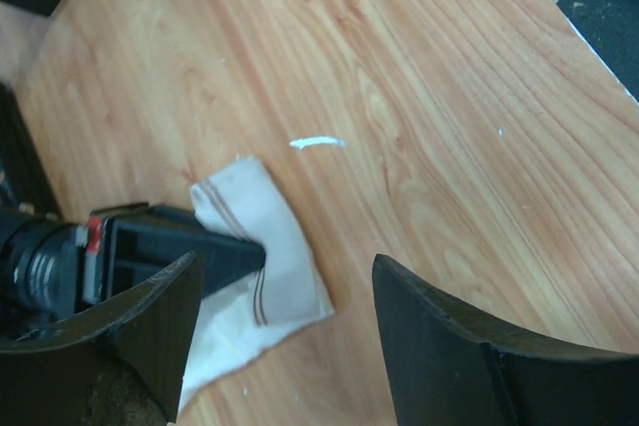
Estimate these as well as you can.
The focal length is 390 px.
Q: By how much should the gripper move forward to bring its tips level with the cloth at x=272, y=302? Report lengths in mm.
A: Estimated 17 mm.
